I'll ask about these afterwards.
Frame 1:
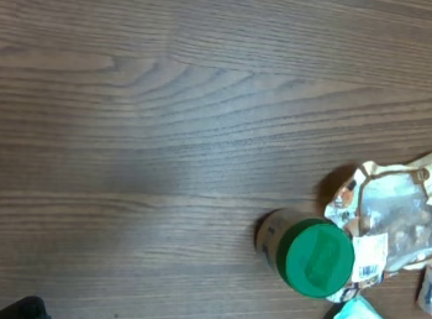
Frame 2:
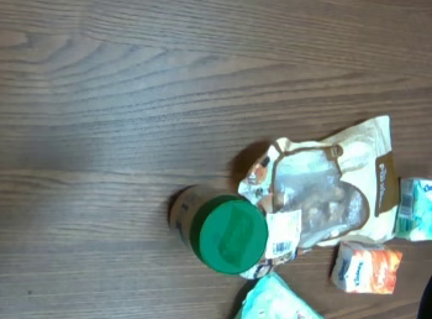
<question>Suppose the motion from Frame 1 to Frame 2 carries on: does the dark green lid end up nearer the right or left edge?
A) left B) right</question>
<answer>A</answer>
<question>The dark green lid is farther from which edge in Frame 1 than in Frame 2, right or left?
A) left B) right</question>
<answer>A</answer>
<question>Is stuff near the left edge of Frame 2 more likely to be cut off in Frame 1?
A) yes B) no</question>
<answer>B</answer>
